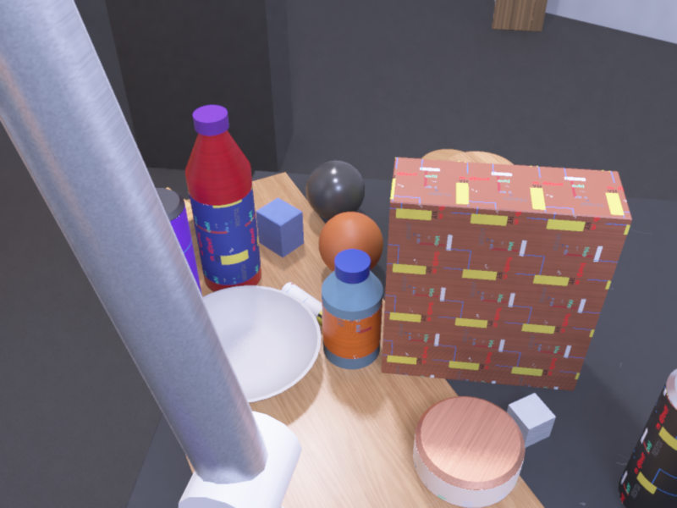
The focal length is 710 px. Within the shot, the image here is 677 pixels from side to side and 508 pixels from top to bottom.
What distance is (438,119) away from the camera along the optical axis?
2.380 m

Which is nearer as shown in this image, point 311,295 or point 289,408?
point 289,408

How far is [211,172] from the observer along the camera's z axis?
0.629 meters

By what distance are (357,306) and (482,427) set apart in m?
0.141

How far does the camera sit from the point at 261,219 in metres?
0.753

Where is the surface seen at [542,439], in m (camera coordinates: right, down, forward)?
(0.170, 0.155, 0.592)

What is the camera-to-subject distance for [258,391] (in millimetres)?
622

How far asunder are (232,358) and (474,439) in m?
0.233

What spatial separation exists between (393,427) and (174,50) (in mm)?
1552

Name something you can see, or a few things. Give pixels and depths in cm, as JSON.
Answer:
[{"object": "bottle", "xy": [222, 204], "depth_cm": 64.6}]

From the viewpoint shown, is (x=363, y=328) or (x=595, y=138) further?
(x=595, y=138)

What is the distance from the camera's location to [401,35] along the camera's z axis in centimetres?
287.5

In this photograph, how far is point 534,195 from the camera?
0.521m

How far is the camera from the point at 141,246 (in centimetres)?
30.1

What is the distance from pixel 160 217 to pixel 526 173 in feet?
1.066

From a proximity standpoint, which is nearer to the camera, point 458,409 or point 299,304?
point 458,409

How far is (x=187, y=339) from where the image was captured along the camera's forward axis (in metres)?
0.336

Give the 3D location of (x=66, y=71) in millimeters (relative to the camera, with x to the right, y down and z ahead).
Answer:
(-98, -66, 256)
